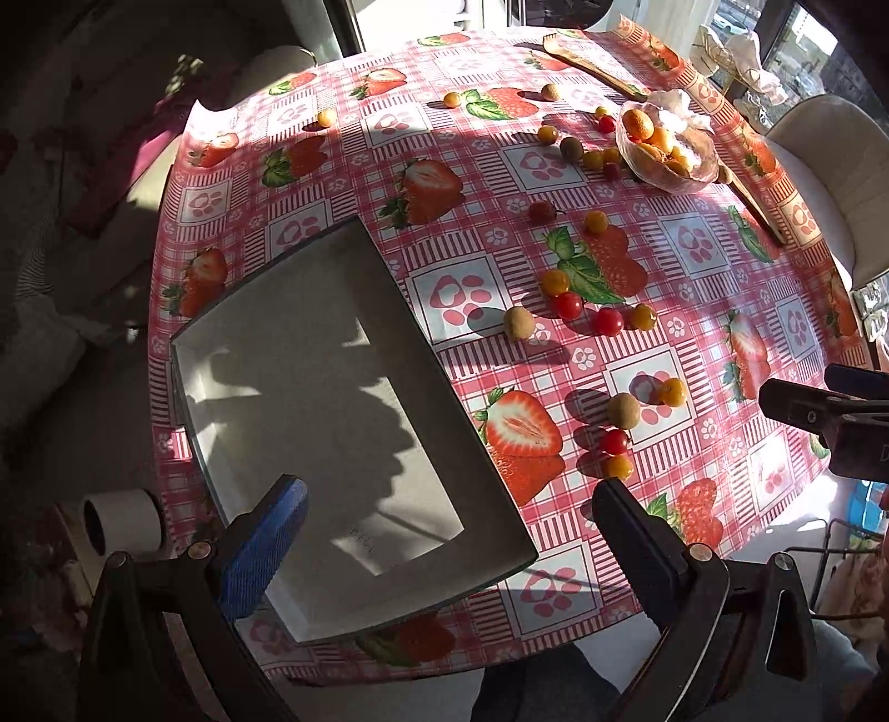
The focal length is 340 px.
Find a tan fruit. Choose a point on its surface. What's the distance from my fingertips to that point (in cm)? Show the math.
Where the fingertips would meet: at (447, 468), depth ≈ 13.1 cm
Tan fruit: at (518, 324), depth ≈ 24.5 cm
Ahead = object depth − fingertip depth = 24.5 − 13.1 = 11.4 cm
Right of the fingertips ≈ 5.2 cm
Down from the fingertips ≈ -7.5 cm
Straight-line distance = √(ahead² + right² + down²) = √(11.4² + 5.2² + (-7.5)²) = 14.6 cm
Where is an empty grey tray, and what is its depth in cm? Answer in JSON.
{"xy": [345, 422], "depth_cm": 25.7}
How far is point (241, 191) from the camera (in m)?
0.320
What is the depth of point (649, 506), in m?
0.233
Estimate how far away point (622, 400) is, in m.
0.229
